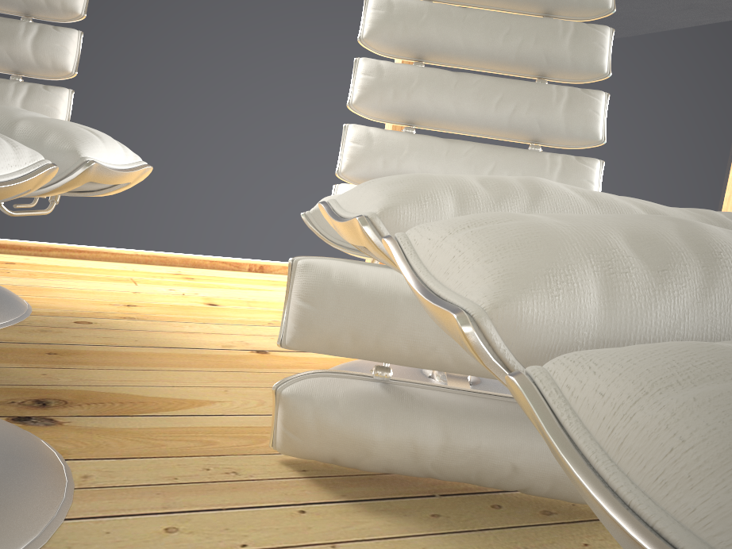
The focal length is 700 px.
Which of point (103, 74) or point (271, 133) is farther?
point (271, 133)

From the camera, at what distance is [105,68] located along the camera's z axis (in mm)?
2257

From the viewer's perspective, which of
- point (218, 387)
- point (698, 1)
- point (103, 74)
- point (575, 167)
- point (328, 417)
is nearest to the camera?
point (328, 417)

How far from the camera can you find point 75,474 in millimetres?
882

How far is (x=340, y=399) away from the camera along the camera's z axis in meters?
0.94

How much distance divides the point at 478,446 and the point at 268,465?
0.29 meters

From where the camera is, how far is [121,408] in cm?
112

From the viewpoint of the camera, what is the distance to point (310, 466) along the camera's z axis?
1.01 meters

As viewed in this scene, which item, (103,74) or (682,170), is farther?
(682,170)

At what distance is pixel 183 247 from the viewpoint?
2.47m

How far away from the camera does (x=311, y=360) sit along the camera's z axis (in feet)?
5.05

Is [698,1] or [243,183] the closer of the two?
[243,183]

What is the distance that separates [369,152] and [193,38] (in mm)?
1182

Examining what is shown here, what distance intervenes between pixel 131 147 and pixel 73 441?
156cm

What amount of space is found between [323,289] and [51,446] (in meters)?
0.43

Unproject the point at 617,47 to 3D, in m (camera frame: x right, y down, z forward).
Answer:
(1.08, -0.98, 3.02)

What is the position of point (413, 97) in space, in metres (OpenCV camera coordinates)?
(0.10, -0.38, 1.50)

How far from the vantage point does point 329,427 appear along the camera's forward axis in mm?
935

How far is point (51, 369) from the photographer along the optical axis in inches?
49.0

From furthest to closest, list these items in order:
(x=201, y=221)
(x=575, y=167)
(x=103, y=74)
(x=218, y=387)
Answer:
(x=201, y=221)
(x=103, y=74)
(x=575, y=167)
(x=218, y=387)

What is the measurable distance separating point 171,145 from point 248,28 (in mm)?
485

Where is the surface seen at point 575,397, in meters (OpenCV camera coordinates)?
(0.07, 0.04, 0.23)

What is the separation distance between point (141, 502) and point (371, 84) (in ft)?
3.25
